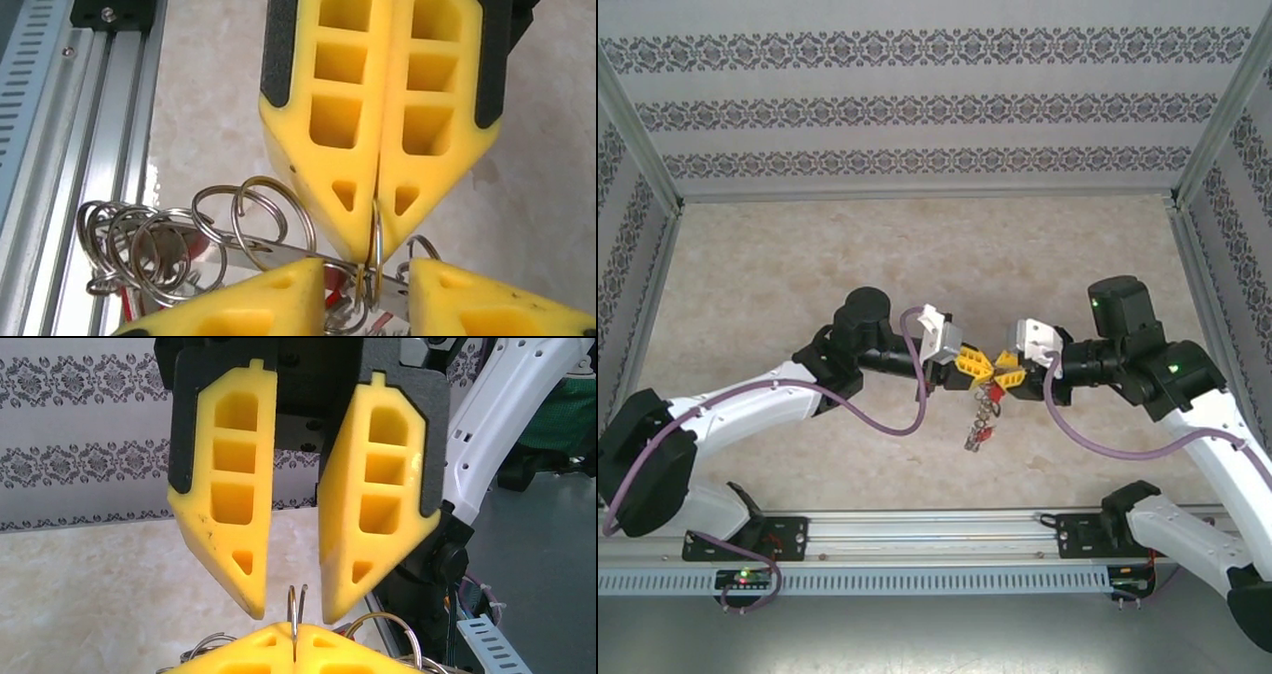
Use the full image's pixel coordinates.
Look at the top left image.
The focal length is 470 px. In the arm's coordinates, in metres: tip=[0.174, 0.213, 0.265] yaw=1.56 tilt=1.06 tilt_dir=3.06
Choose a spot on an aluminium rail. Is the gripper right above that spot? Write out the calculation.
Aluminium rail: pixel (60, 124)
Going straight down, the gripper lands at: (368, 281)
Offset right in the picture ≈ -0.219 m
Offset up in the picture ≈ 0.179 m
Picture right, in the arm's axes = (cos(yaw), sin(yaw)) = (cos(1.56), sin(1.56)) = (0.011, 1.000)
Picture up, in the arm's axes = (-sin(yaw), cos(yaw)) = (-1.000, 0.011)
Move = offset right × picture right + offset up × picture up = -0.219 × (0.011, 1.000) + 0.179 × (-1.000, 0.011) = (-0.181, -0.217) m
Target = tip + move = (0.174, 0.213) + (-0.181, -0.217) = (-0.007, -0.004) m
Length of the move = √((-0.181)² + (-0.217)²) = 0.283 m
Lined up (within 0.02 m)? 0.283 ≥ 0.02, so no
